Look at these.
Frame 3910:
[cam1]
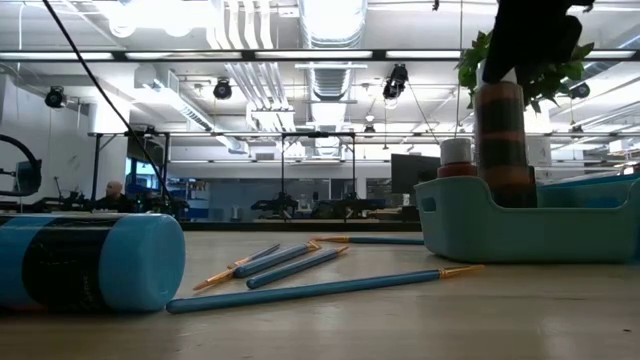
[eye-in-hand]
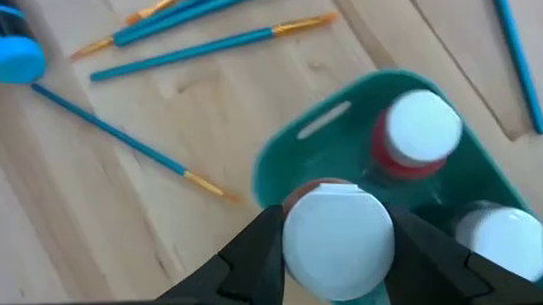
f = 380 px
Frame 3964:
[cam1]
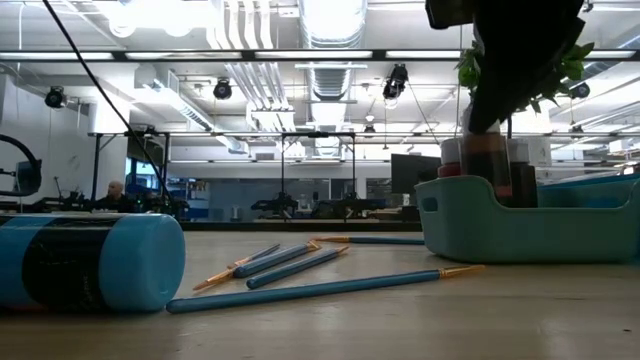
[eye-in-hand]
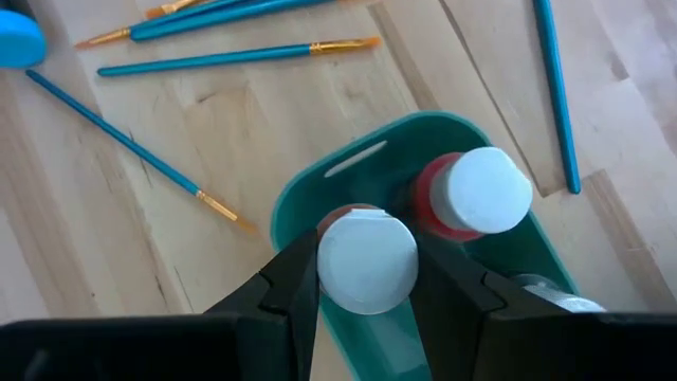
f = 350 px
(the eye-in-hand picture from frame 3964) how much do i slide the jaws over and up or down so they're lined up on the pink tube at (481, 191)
About 0.033 metres to the right and 0.018 metres up.
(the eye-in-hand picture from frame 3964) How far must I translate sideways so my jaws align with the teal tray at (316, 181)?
0.020 metres to the left.
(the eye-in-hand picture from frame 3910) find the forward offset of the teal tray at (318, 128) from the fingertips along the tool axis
It's 0.102 metres.
